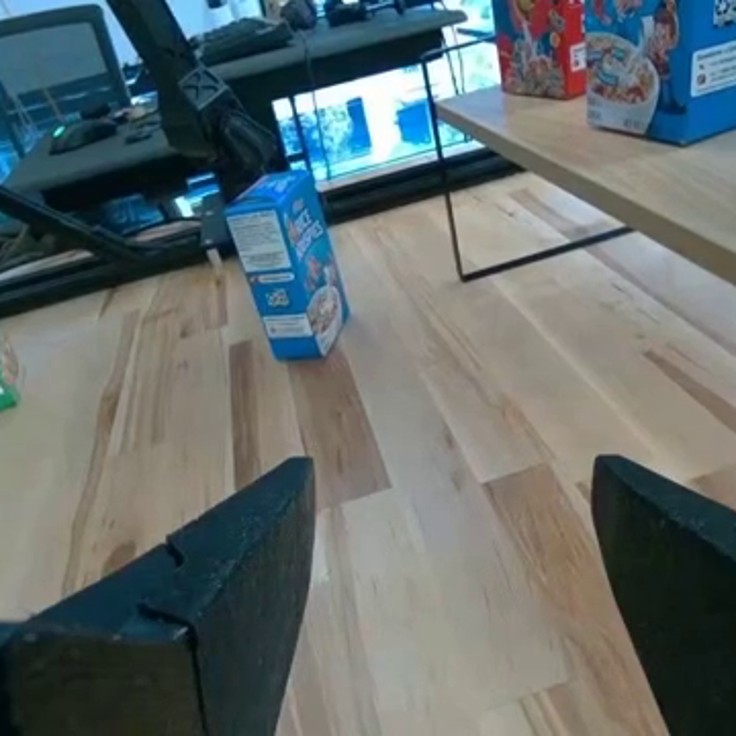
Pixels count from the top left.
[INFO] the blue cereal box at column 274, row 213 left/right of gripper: left
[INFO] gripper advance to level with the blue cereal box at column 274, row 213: 35.5 centimeters
